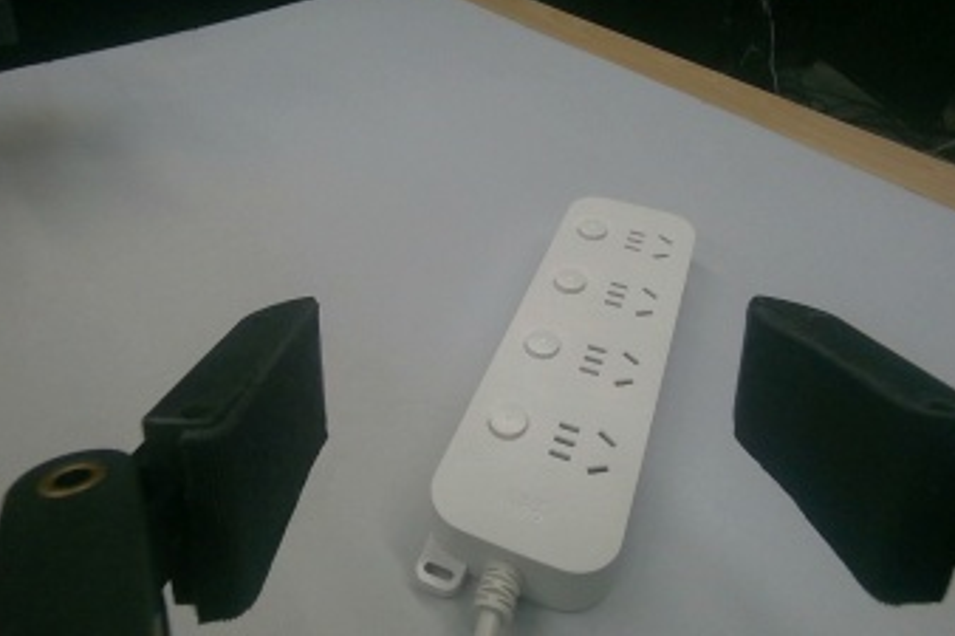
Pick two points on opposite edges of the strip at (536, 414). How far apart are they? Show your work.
Physical size ≈ 6.6 cm
Opposite edges: (473, 398), (646, 442)
Size in the image = sqrt((646 - 473)^2 + (442 - 398)^2) = 179 px
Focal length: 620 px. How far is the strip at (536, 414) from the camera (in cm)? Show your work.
Depth = focal length * physical size / size in the image = 620 * 6.6 / 179 = 22.9 cm
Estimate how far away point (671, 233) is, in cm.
31.6
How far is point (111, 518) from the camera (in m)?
0.056
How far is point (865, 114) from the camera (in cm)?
177.9
